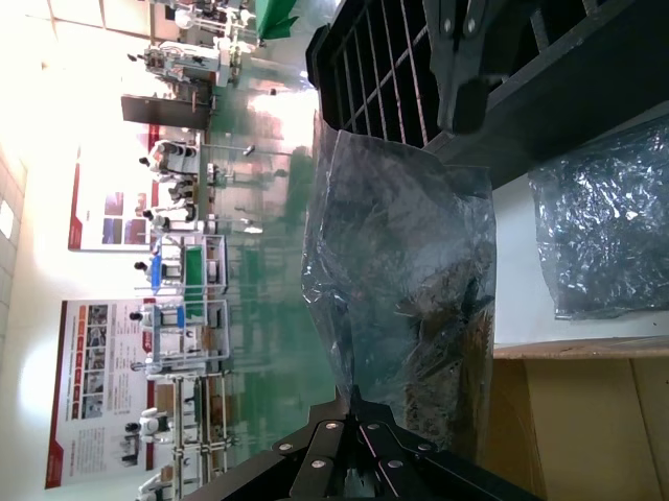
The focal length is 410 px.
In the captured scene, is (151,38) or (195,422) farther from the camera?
(151,38)

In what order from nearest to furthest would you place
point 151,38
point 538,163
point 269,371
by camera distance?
point 538,163 → point 269,371 → point 151,38

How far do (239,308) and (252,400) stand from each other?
1.345 metres

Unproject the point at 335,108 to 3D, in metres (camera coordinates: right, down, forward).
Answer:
(0.005, -0.227, 0.662)

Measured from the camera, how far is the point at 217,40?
5891 millimetres

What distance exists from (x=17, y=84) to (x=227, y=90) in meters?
3.003

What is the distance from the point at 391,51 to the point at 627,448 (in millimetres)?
498

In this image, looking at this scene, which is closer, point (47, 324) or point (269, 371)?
point (269, 371)

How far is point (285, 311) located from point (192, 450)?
10.175ft

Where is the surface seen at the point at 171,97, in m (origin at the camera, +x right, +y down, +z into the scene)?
(-2.712, -2.567, 6.919)

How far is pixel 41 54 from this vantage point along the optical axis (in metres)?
6.437

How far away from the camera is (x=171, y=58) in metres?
5.715

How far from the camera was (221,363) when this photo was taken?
6.337 metres

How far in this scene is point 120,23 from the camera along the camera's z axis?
20.540ft

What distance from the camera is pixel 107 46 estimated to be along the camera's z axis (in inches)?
254.91

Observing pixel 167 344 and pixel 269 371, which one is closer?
pixel 269 371

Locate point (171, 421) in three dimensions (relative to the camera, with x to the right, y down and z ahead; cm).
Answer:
(-231.8, 250.7, 590.8)

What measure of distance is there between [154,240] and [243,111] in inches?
107.44

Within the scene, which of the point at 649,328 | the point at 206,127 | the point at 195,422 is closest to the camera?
the point at 649,328

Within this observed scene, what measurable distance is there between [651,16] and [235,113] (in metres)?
6.429

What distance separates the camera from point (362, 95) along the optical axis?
0.595m

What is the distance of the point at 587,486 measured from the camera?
1.306ft

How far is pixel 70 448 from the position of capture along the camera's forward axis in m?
5.951
